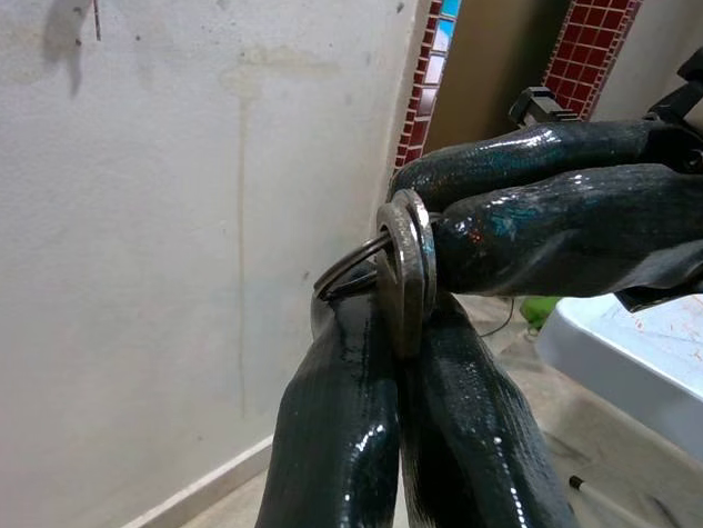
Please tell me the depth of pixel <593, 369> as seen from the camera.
around 348 mm
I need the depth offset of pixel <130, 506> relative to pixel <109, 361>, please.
around 170 mm
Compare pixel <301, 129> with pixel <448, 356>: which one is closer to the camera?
pixel <448, 356>
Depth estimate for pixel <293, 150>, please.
around 647 mm
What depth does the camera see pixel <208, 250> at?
around 617 mm
